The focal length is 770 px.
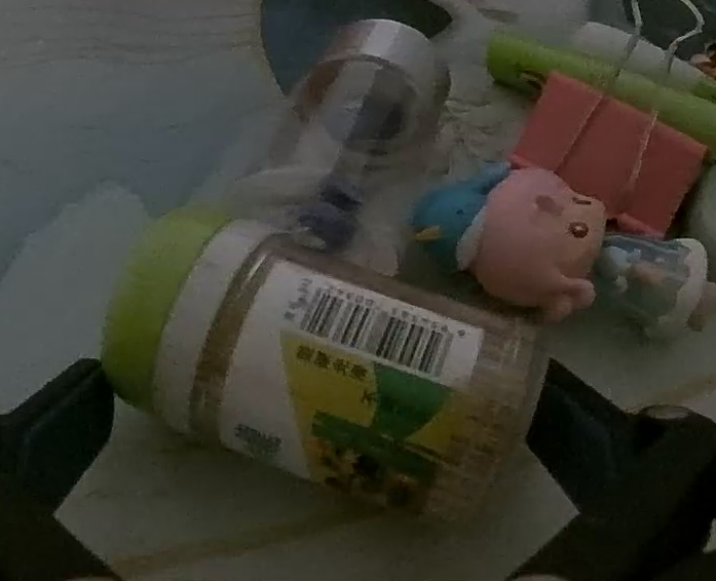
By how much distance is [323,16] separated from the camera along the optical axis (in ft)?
0.837

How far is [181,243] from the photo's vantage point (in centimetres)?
12.5

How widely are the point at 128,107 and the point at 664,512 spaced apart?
19.5 cm

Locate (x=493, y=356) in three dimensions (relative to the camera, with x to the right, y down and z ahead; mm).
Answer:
(21, 11, 118)

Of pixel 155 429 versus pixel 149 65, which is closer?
pixel 155 429

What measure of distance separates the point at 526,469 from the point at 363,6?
0.573 feet

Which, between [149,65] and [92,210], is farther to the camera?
[149,65]

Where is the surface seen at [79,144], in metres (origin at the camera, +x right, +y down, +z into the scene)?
(-0.082, -0.042, 0.212)

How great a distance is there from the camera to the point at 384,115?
0.184 m

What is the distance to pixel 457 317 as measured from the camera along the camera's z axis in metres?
0.122

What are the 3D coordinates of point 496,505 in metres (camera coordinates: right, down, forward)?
(0.030, 0.047, 0.159)

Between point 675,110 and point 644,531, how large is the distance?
0.516 feet

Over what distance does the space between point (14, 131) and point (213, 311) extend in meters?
0.132

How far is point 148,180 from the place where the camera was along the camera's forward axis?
0.673ft

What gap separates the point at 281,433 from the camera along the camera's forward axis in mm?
122

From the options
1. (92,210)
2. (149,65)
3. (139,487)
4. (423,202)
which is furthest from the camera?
(149,65)

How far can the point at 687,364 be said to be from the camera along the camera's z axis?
181 mm

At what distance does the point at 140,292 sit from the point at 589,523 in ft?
0.261

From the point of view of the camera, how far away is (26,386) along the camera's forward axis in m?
0.166

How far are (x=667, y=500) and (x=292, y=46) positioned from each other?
204mm

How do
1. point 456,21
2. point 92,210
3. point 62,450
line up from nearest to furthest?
point 62,450 → point 92,210 → point 456,21

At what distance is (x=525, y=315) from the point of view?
7.26 inches

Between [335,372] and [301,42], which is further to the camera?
[301,42]
